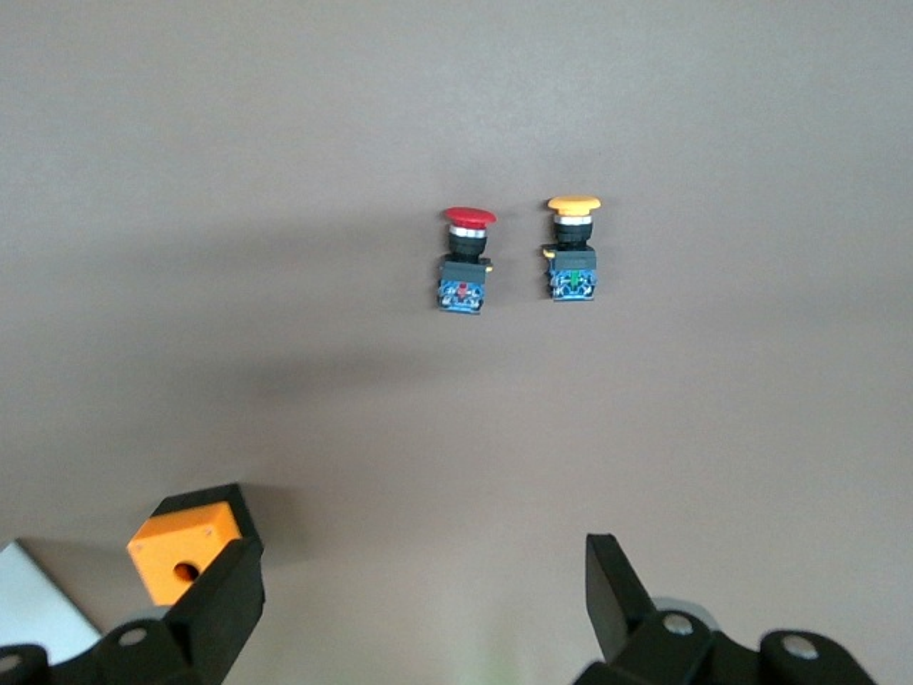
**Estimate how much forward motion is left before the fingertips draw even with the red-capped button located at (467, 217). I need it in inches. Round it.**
It's 10 in.

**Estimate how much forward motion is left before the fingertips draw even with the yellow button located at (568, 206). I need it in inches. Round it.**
It's 10 in.

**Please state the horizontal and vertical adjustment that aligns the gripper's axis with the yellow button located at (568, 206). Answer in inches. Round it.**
The alignment correction needed for the yellow button located at (568, 206) in gripper coordinates is 4 in to the right and 5 in up.

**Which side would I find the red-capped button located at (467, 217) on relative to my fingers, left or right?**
Going by the photo, right.

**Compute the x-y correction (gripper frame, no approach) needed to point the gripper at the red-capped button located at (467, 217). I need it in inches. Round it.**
You'd move 1 in to the right and 5 in up.

